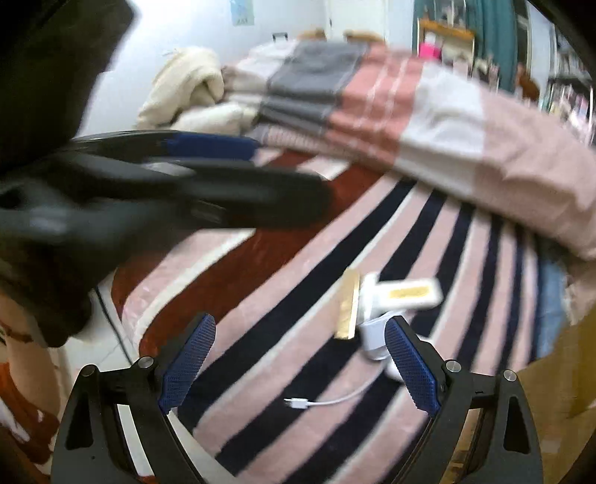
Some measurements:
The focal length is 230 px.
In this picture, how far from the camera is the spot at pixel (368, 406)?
7 inches

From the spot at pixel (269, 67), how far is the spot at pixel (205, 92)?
8 inches

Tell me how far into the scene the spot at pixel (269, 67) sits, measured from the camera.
18 inches

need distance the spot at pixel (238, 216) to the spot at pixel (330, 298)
8 inches

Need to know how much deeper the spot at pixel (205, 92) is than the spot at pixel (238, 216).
17 inches

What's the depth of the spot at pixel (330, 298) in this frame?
10 inches

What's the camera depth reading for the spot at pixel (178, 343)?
3 inches

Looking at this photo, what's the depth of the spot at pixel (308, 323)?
10 inches

